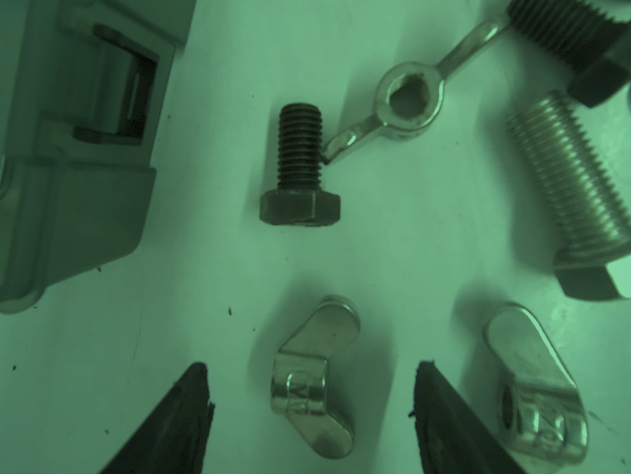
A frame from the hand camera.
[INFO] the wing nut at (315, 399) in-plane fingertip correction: 2 millimeters to the right, then 11 millimeters down.
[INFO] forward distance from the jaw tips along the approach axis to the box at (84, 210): 15 millimeters.
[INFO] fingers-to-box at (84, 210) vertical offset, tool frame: 44 millimeters up.
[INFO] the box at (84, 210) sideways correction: 58 millimeters to the left.
